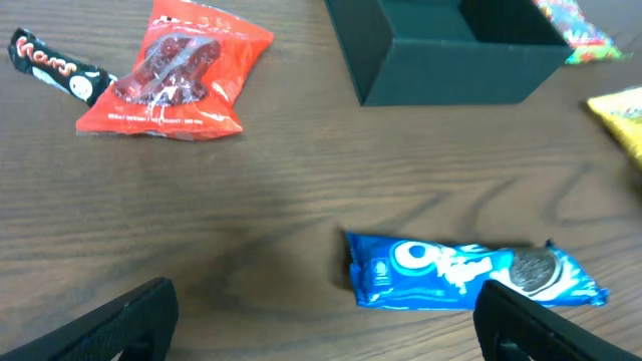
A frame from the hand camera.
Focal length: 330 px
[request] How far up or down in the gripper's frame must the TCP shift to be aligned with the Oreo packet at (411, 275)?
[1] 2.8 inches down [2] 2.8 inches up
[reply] [1]
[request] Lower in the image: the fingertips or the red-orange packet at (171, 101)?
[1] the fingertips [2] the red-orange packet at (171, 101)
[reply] [1]
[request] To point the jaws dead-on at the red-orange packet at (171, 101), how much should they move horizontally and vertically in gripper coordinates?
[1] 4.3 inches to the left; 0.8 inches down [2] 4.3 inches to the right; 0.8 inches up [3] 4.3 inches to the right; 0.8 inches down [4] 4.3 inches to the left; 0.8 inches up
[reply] [4]
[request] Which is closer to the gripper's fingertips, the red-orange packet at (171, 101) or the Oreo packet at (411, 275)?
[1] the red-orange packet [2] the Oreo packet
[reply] [2]
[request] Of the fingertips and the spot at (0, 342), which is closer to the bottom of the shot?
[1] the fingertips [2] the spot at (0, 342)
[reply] [2]
